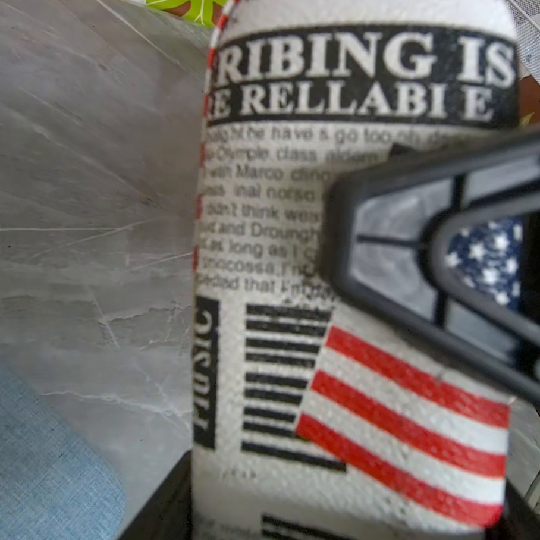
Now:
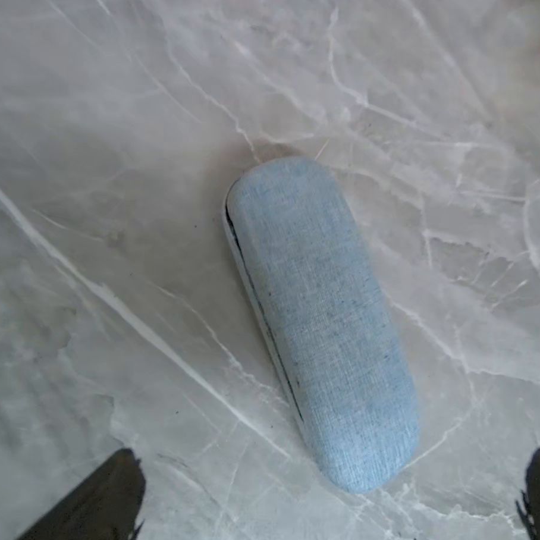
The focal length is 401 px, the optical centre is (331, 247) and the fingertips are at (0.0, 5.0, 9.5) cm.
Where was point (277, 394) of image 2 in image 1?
out of view
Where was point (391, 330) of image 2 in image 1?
[62, 429]
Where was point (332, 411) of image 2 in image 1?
[7, 537]
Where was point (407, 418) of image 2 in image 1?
[103, 494]
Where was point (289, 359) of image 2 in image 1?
out of view
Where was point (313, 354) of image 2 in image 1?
out of view
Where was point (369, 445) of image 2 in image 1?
out of view
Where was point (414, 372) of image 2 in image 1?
[119, 446]
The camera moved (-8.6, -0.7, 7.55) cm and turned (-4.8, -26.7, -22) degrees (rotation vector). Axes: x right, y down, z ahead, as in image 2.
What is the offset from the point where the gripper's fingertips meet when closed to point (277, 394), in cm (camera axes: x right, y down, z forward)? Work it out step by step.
In image 1: out of view, so can't triangulate
Depth ≈ 21.0 cm
Right of the camera ≈ -2.8 cm
Down from the camera ≈ 7.3 cm
Offset = (right, down, depth) − fingertips = (-2.8, 7.3, 21.0) − (0.0, 5.0, 9.5) = (-2.8, 2.3, 11.5) cm
Is that point where the fingertips would close? no
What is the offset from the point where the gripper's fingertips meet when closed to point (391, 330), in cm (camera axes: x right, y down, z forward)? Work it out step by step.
In image 1: (62, 429)
Lens distortion: small
Corrected for the turn = (62, 429) rotated by (4.8, 26.7, 22) degrees = (249, 303)
Disparity in x = 249 − 391 = -142 px
Pixels from centre = 249 − 331 = -82 px
Depth = (focal length × move right − pixels from centre × move ahead) / disparity = (401 × (-8.6) − (-82) × 7.55) / (-142) = (-3448.6 − (-619.1)) / (-142) = -2829.5 / (-142) = 19.9 cm
Right of the camera ≈ 2.9 cm
Down from the camera ≈ 3.9 cm
Offset = (right, down, depth) − fingertips = (2.9, 3.9, 19.9) − (0.0, 5.0, 9.5) = (2.9, -1.1, 10.4) cm
Is that point where the fingertips would close? no
